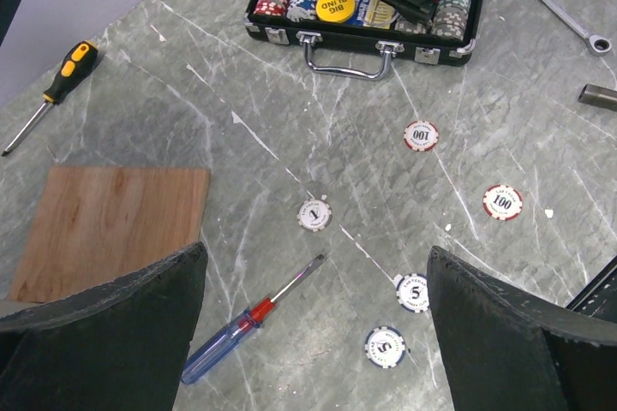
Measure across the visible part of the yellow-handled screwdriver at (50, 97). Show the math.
True size ≈ 20.2 cm
Opposite edges: (1, 156), (94, 45)
Size in the image = sqrt((94 - 1)^2 + (156 - 45)^2) = 145 px
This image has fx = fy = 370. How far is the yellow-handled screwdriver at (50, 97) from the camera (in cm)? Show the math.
Depth = focal length * true size / size in the image = 370 * 20.2 / 145 = 51.5 cm
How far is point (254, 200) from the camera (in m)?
0.443
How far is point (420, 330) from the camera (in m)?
0.374
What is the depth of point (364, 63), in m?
0.479
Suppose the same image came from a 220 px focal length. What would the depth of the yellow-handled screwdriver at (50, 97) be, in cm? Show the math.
Depth = focal length * true size / size in the image = 220 * 20.2 / 145 = 30.6 cm
